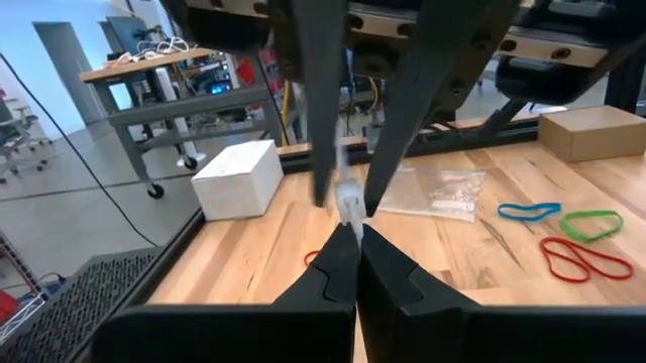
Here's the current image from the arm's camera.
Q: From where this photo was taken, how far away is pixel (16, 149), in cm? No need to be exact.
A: Roughly 444 cm.
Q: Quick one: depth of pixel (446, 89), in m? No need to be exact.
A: Roughly 0.14 m.
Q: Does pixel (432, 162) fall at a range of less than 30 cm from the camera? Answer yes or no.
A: No.
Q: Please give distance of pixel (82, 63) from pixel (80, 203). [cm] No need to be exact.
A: Roughly 290 cm.
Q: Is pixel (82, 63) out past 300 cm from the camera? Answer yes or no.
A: Yes.
